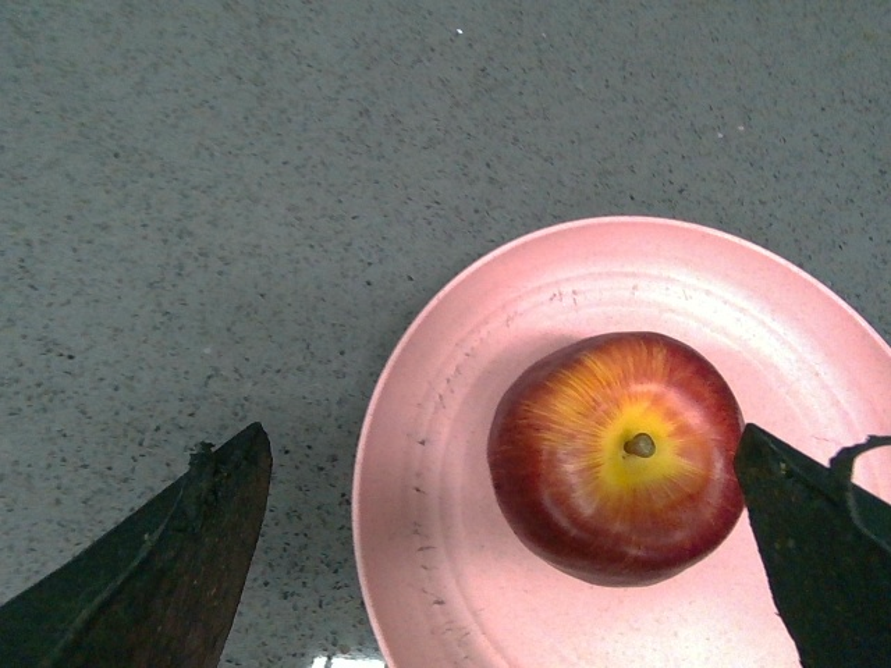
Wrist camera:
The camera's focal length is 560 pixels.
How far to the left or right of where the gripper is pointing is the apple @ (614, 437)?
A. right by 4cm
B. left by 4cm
A. right by 4cm
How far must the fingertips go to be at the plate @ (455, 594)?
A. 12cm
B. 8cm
A. 12cm
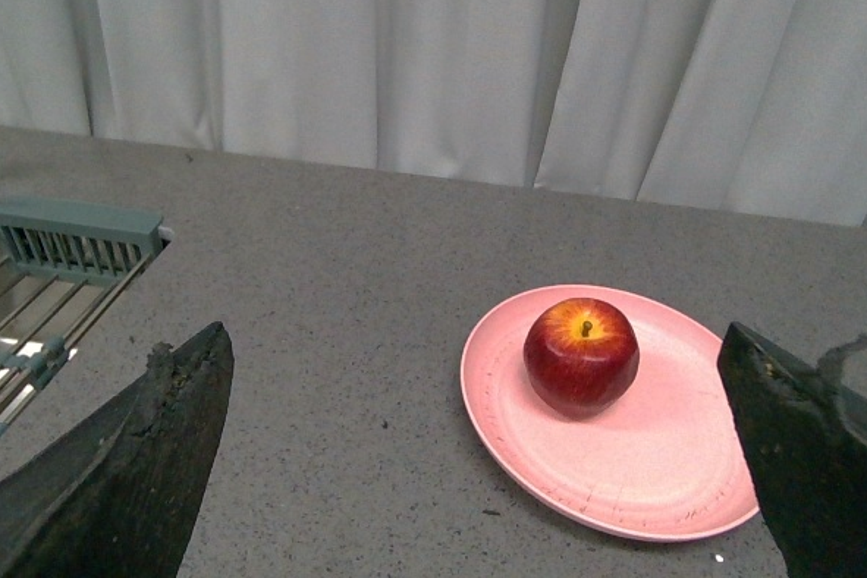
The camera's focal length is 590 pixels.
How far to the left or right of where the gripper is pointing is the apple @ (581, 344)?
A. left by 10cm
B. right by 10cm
B. right by 10cm
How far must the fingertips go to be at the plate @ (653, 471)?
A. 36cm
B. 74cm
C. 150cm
A. 36cm
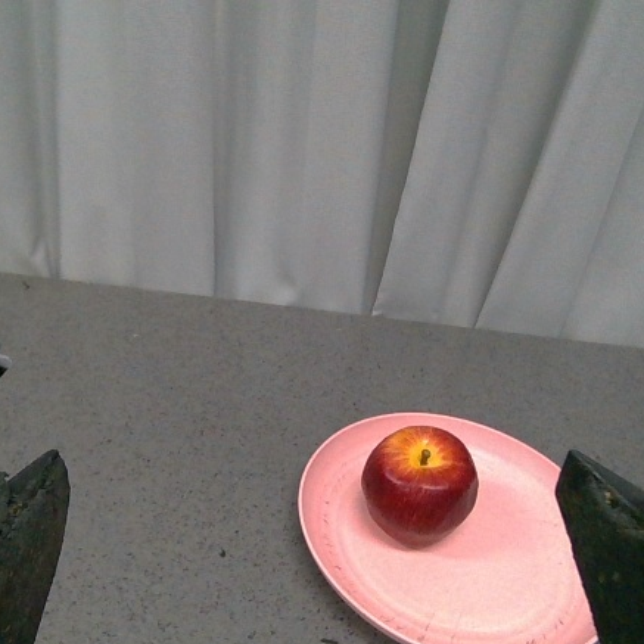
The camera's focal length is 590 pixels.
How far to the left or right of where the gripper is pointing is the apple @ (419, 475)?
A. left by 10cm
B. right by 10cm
B. right by 10cm
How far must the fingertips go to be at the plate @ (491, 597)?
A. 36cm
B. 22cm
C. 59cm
A. 36cm
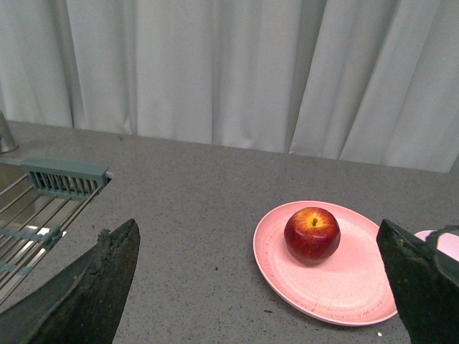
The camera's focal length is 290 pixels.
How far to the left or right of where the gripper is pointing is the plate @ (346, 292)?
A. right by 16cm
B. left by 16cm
A. right by 16cm
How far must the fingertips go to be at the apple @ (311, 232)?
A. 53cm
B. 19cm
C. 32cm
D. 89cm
C. 32cm
